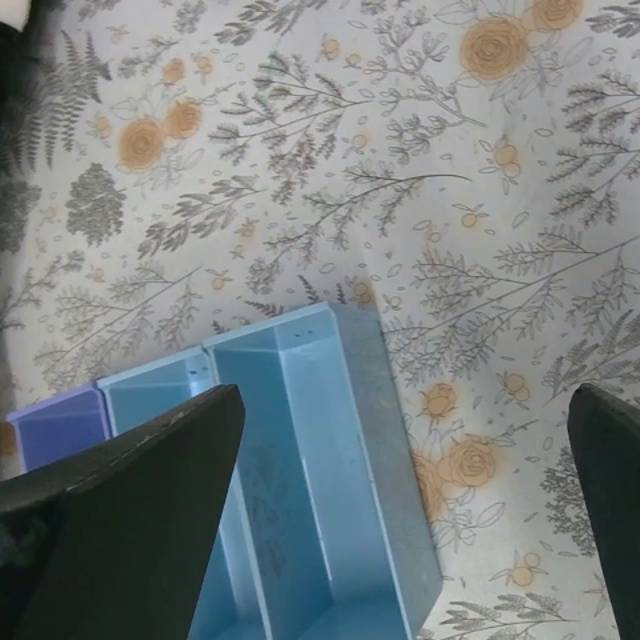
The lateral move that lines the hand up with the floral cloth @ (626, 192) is 119 millimeters to the right.
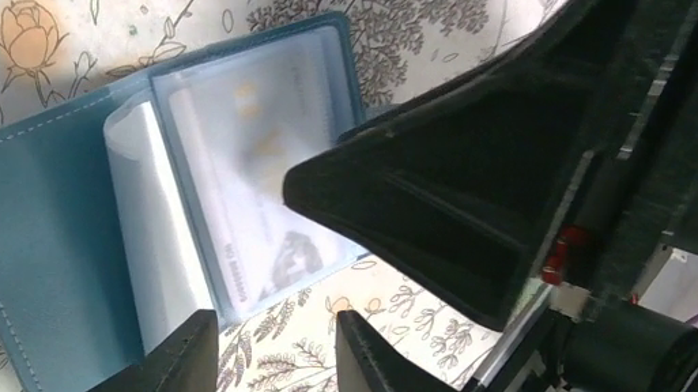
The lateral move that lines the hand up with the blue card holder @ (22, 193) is 78 millimeters to the left.
